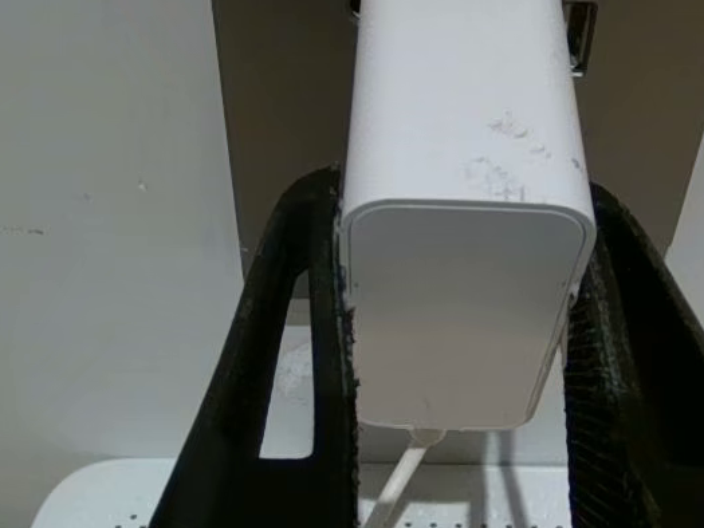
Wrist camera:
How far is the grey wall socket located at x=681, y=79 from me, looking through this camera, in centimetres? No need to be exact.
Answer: 15
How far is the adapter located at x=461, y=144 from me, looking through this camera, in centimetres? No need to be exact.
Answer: 10
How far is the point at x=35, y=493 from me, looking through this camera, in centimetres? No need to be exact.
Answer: 24
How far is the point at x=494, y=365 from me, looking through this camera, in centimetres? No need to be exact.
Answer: 12
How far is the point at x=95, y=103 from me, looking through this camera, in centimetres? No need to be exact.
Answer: 16
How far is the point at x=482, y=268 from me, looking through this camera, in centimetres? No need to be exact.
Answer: 11
